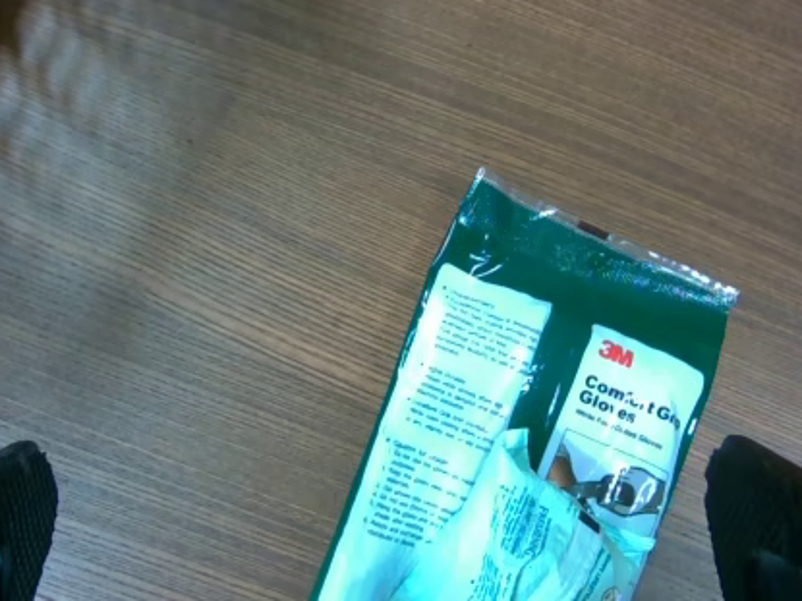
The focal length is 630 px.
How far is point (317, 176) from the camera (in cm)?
28.7
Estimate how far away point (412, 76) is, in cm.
30.0
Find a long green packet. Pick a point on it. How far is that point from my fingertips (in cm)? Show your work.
Where the fingertips would meet: at (376, 476), depth ~ 9.5 cm
Long green packet: at (567, 331), depth ~ 27.1 cm
Ahead = object depth - fingertip depth = 27.1 - 9.5 = 17.6 cm
Right of the fingertips ~ 8.0 cm
Down from the fingertips ~ -0.1 cm
Straight-line distance = sqrt(ahead**2 + right**2 + down**2) = sqrt(17.6**2 + 8.0**2 + (-0.1)**2) = 19.3 cm
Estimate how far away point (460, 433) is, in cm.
25.8
